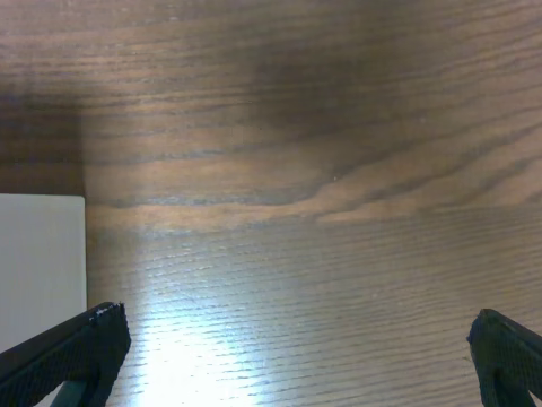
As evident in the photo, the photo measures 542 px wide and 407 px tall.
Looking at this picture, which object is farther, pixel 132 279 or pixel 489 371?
pixel 132 279

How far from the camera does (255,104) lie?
0.228 m

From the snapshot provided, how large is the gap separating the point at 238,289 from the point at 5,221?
0.464 ft

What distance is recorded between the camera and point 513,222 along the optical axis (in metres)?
0.231

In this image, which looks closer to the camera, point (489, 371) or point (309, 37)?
point (489, 371)

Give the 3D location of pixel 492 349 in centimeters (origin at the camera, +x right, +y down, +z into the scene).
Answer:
(5.2, 3.4, 8.2)

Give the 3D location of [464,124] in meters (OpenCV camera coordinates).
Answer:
(0.127, -0.051, 0.231)

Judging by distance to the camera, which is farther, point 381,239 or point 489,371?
point 381,239

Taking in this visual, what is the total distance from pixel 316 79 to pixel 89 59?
0.138m

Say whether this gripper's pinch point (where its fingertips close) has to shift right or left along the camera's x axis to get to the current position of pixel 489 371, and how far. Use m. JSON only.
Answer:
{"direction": "right", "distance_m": 0.046}

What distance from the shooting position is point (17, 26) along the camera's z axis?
22.6cm

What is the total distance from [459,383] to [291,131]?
0.641 feet

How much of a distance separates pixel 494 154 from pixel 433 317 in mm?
114

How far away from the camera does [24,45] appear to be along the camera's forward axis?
0.226 meters

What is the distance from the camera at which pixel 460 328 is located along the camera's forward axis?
230mm

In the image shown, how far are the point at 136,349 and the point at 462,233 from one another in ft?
0.712

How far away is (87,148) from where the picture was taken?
226 millimetres

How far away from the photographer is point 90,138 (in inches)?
8.91

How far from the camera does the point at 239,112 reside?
228 mm

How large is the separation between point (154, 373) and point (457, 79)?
26.7 centimetres

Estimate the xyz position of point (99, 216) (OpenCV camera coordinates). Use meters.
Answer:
(-0.102, 0.008, 0.226)

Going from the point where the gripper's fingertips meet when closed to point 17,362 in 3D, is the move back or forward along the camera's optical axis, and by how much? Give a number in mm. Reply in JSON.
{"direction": "back", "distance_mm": 30}

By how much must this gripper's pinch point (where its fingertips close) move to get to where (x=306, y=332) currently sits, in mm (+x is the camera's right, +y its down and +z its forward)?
(16, 46, 133)

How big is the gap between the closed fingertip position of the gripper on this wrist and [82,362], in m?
0.048

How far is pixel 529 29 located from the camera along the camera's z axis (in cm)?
23.2
